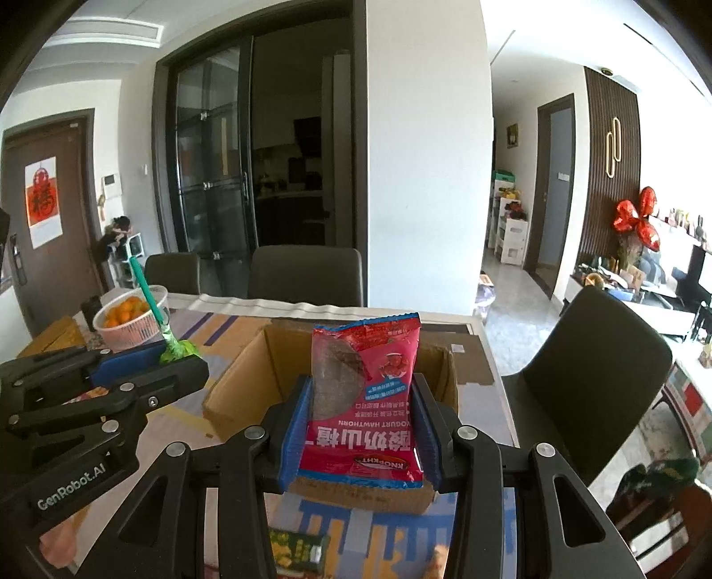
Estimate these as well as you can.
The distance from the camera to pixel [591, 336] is 19.5 in.
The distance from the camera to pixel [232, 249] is 67.3 in.
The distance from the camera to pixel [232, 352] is 20.7 in.
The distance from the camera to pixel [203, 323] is 24.7 in.
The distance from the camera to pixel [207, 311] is 26.8 in.
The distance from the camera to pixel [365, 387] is 4.3 in.
